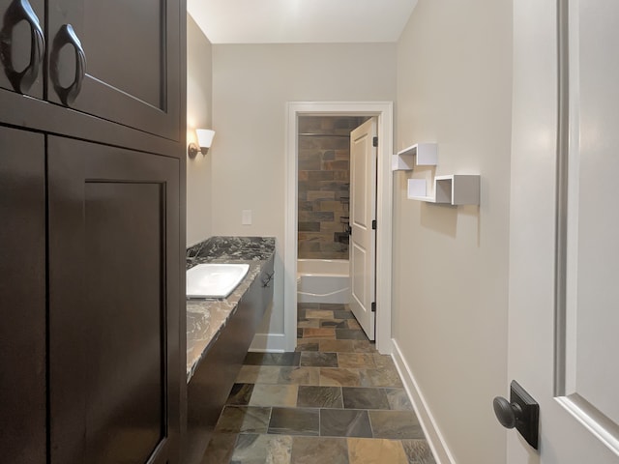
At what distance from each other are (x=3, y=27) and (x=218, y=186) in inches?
111

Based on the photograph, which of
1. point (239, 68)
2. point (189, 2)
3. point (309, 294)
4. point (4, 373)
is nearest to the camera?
point (4, 373)

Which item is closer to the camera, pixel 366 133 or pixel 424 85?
pixel 424 85

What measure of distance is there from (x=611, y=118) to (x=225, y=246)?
2944 mm

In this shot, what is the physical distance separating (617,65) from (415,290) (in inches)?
86.1

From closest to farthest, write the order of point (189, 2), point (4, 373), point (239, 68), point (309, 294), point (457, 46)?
point (4, 373) → point (457, 46) → point (189, 2) → point (239, 68) → point (309, 294)

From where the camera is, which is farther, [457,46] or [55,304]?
[457,46]

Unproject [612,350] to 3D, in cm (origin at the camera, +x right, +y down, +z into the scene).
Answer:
(36, 14, 45)

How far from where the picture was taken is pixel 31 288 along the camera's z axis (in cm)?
48

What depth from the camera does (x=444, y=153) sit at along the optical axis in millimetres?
1909

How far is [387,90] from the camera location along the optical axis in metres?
3.09

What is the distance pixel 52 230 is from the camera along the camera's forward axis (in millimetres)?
514

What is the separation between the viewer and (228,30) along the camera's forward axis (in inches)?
113

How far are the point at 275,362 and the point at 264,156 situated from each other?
1.69m

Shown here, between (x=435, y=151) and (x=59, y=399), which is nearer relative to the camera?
(x=59, y=399)

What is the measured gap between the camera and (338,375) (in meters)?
2.82

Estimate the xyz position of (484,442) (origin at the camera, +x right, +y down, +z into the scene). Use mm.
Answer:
(663, 798, 1443)

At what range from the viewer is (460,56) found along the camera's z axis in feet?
5.53

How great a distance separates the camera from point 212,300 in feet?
5.72

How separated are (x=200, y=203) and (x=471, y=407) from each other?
2.23 meters

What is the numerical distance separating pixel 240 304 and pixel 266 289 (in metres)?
1.01

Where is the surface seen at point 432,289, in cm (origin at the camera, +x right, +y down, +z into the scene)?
(69, 32, 212)

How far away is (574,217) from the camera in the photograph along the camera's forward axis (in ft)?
1.72
